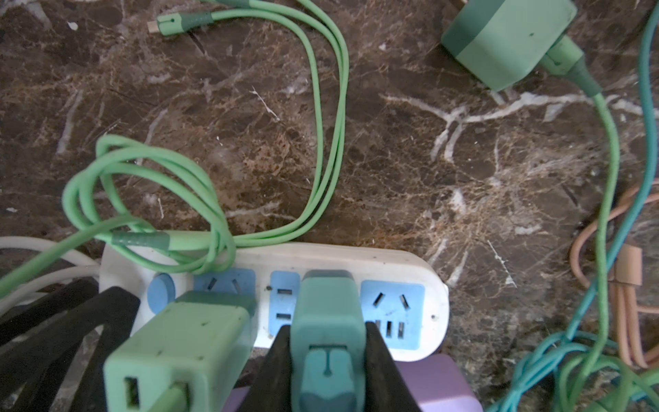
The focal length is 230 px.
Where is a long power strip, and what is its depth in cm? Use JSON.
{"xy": [403, 294], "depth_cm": 12.2}
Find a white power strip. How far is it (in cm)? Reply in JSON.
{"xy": [396, 268], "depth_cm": 12.2}
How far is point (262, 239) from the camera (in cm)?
13.4
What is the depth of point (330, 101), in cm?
14.4
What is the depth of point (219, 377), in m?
0.08
